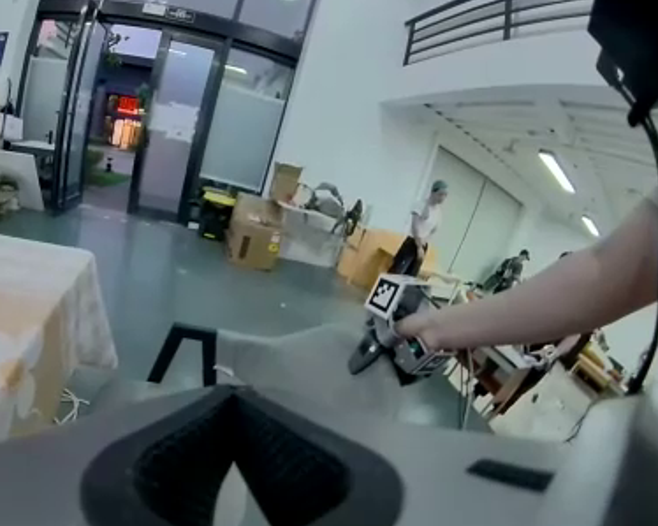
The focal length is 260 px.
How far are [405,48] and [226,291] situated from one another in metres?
3.950

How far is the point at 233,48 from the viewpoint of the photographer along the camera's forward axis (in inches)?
102.17

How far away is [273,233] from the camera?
2698 millimetres

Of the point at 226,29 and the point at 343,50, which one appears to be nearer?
the point at 226,29

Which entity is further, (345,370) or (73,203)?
(73,203)

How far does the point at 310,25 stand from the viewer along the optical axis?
271.5 cm

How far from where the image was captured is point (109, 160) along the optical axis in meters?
3.194

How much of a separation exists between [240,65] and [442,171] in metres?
3.491

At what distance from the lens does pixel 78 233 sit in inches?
70.87

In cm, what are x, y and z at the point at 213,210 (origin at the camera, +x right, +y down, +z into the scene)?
(-134.8, -64.6, 293.1)

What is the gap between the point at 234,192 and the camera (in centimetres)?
325.4

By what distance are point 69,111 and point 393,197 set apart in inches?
167.64

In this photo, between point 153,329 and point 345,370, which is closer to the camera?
point 345,370

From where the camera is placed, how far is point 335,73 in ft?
9.866

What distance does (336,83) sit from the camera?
3.067m

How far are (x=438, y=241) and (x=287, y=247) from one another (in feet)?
9.923

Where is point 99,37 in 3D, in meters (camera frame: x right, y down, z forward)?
(-2.326, -2.651, 1.660)
